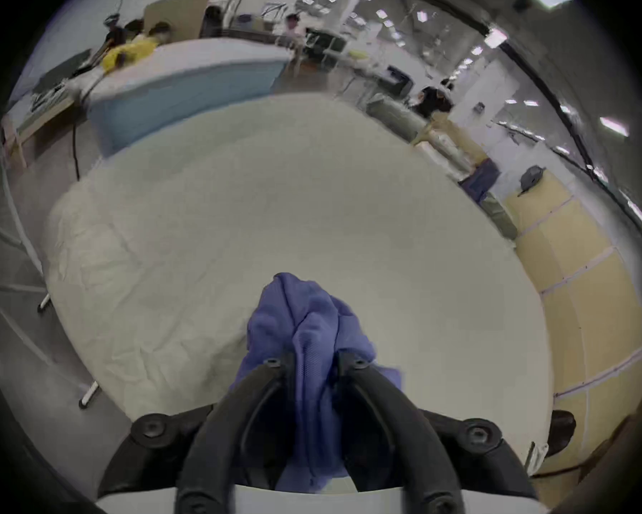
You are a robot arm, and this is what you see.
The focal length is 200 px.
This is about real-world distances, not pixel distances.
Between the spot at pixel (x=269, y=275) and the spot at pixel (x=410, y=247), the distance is 28.4 centimeters.
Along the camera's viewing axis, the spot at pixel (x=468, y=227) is 60.3 centimeters out.
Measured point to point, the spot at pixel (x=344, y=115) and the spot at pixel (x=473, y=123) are 637.4 centimeters apart.
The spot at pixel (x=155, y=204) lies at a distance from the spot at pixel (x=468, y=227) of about 85.0 centimeters.
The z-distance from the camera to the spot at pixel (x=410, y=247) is 38.7 centimeters.
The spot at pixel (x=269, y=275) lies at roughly 24.6 centimeters from the camera.
